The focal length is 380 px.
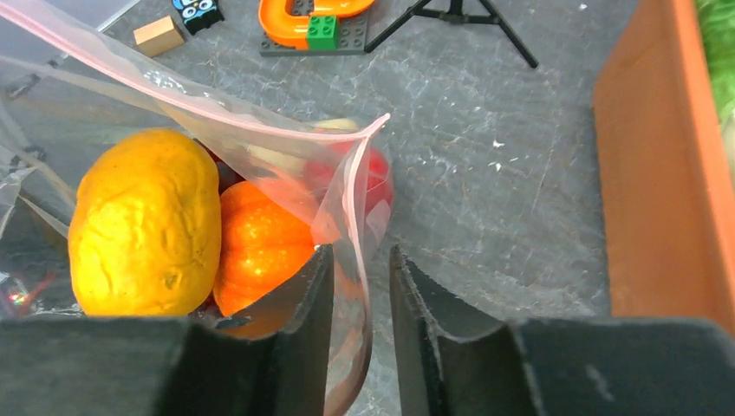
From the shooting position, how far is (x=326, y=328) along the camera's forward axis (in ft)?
0.358

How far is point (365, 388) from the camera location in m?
0.317

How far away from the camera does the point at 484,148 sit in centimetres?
37.6

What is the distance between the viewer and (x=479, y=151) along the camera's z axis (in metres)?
0.375

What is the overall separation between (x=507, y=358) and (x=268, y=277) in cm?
14.4

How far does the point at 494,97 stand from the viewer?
0.393 metres

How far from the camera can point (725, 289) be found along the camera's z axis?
0.169 metres

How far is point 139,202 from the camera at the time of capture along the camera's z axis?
0.137 m

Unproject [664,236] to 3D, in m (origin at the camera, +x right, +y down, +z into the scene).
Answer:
(0.178, 0.016, 0.221)

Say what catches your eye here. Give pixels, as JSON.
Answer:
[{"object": "pink strip", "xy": [347, 199]}]

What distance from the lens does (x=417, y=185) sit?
37.2 cm

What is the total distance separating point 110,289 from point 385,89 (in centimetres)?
34.1

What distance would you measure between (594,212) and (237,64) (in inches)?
16.55

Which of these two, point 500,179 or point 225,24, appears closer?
point 500,179

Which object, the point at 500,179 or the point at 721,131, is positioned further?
the point at 500,179

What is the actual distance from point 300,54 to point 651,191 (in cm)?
37.1

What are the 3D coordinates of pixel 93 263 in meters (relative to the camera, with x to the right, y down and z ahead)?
(-0.100, 0.020, 0.137)

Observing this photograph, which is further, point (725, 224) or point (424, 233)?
point (424, 233)
